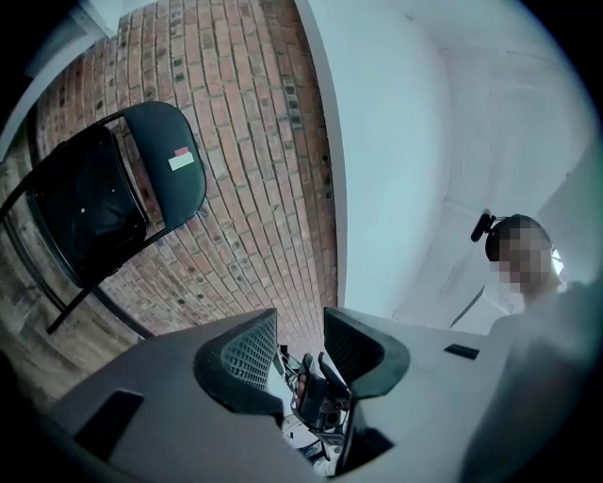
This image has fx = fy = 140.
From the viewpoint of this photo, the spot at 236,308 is 29.3 in away.
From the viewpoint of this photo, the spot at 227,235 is 22.1 in away.
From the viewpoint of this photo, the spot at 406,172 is 27.6 in away.
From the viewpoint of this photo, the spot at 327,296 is 43.6 in away.
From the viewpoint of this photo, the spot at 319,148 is 22.7 in away.
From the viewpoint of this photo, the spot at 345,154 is 19.2 in away.
